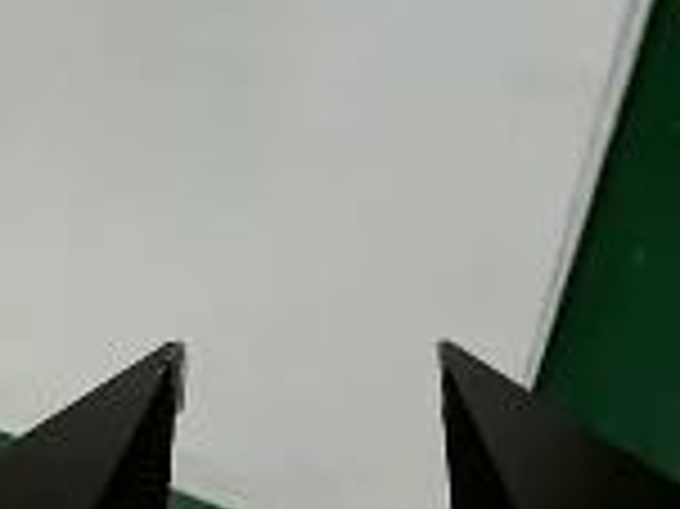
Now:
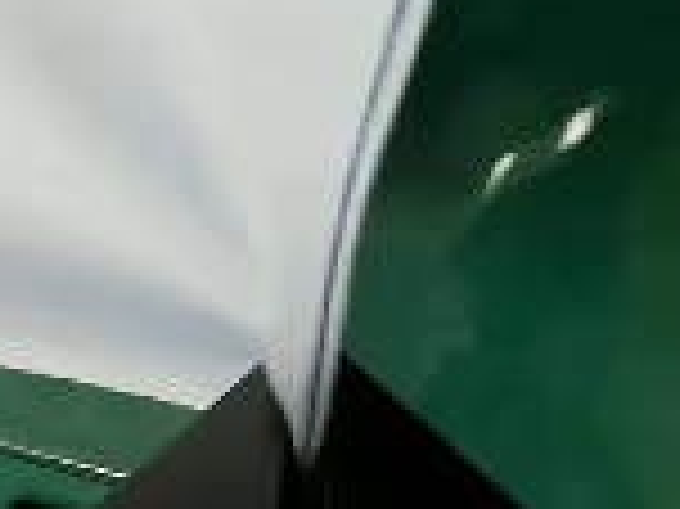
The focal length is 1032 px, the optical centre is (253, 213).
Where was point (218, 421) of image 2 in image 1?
on the gripper
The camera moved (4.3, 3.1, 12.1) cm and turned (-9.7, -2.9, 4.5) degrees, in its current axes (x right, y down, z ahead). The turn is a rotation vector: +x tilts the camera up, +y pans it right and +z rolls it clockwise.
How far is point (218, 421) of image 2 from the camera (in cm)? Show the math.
In image 1: it moves with the camera, so can't triangulate
Depth by eye ~ 13.3 cm
